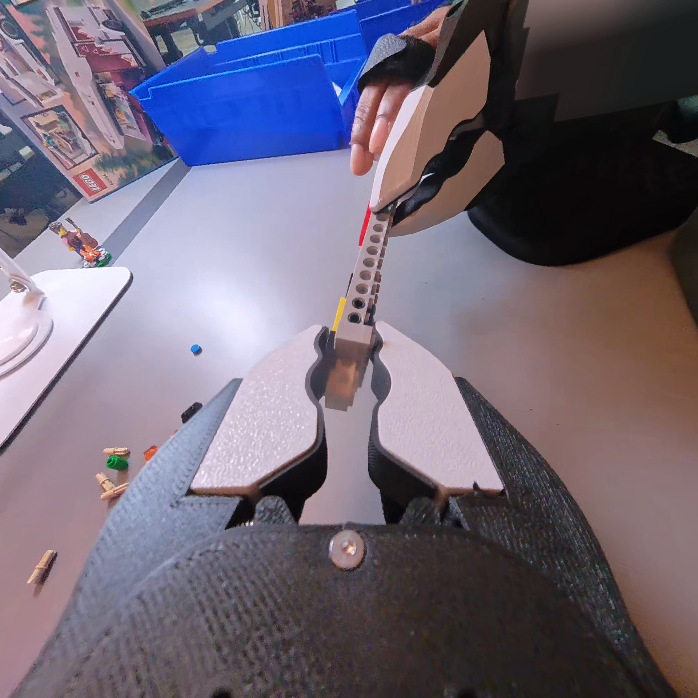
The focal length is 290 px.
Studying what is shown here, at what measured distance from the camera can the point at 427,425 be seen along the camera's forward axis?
0.078 meters

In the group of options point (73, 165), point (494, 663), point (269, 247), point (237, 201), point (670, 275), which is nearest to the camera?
point (494, 663)

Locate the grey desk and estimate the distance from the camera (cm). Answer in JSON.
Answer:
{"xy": [227, 245], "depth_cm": 33.3}

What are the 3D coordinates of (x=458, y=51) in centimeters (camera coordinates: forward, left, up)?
(13.4, -5.0, 13.6)

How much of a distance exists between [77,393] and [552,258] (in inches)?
15.91

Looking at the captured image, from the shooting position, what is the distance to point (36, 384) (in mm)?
257

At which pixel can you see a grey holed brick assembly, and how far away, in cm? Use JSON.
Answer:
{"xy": [364, 272], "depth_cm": 13.3}

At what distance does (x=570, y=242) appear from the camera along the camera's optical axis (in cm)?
22.6

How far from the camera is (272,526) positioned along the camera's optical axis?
0.053 meters

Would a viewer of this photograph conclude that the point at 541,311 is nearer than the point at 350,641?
No

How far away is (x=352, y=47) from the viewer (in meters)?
0.464

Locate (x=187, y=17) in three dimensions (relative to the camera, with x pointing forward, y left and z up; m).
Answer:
(2.158, 1.193, 2.439)

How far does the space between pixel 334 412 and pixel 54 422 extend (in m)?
0.229

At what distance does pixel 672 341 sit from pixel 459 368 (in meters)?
0.129

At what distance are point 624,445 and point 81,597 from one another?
8.66 inches

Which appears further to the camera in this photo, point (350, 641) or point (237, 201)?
point (237, 201)

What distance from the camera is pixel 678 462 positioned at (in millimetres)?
148

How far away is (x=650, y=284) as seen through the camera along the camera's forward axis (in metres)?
0.208

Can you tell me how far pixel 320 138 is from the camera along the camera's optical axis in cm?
40.6
